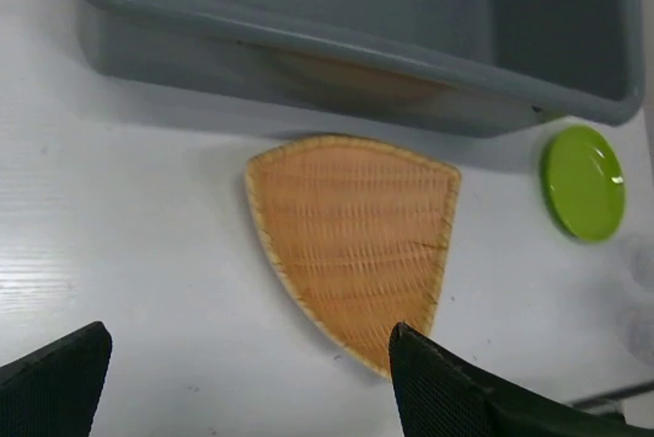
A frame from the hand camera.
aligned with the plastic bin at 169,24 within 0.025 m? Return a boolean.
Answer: False
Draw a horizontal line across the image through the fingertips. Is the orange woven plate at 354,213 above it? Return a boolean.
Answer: True.
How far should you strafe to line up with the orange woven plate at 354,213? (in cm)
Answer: It's 8.6 cm right.
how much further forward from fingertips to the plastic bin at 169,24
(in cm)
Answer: 18.1 cm more.
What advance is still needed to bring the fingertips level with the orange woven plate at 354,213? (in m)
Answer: Estimated 0.245 m.
